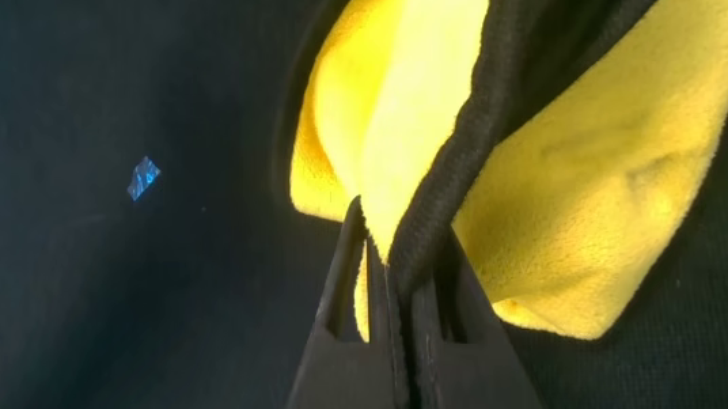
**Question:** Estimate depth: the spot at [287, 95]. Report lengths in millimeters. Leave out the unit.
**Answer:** 228

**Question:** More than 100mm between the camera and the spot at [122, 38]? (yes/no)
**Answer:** Yes

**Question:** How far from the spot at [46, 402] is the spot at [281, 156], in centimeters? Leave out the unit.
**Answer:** 23

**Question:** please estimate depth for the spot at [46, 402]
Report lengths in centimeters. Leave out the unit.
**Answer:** 27

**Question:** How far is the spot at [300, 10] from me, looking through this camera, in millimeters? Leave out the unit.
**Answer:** 231

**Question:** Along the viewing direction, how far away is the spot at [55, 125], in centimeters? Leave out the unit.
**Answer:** 29

